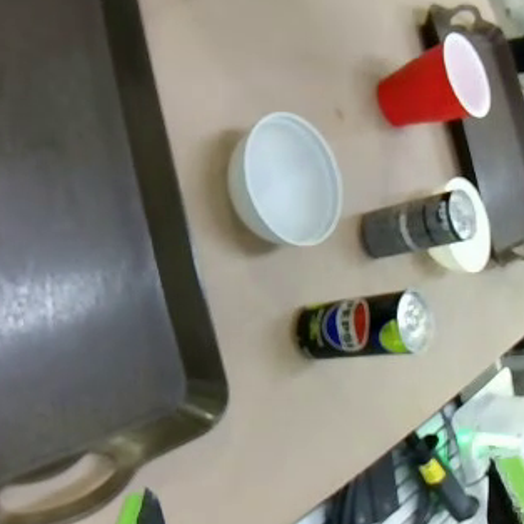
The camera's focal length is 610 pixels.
Input: Which side of the image centre has room free of the red cup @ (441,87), left or right?
Output: Left.
Input: To tow the red cup toward the nearer side edge of the picture, do you pull it right?
Output: Yes.
